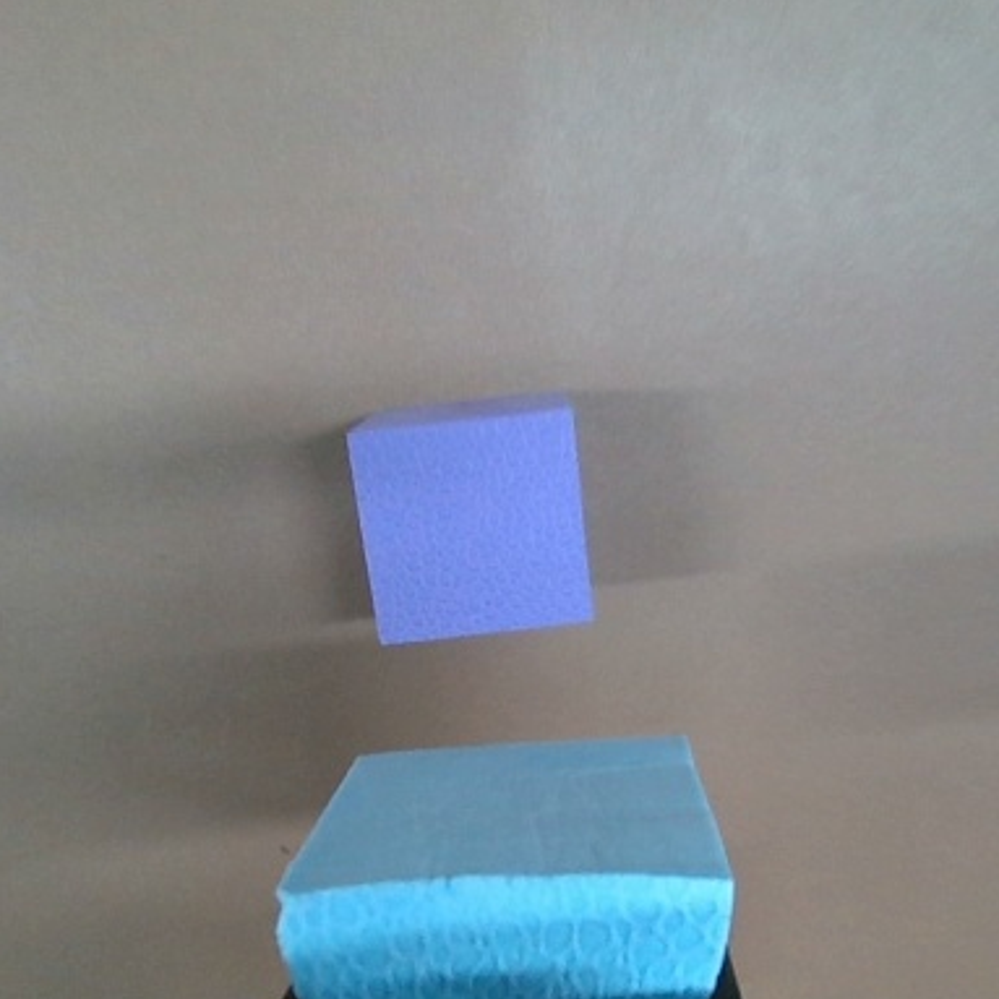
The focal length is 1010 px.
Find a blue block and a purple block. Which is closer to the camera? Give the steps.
Blue block: at (507, 989), depth ≈ 14.0 cm
Purple block: at (473, 520), depth ≈ 26.7 cm
Comparison: 14.0 < 26.7
Answer: blue block
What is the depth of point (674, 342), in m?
0.317
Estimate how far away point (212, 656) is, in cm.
34.3
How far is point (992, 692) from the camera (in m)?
0.360
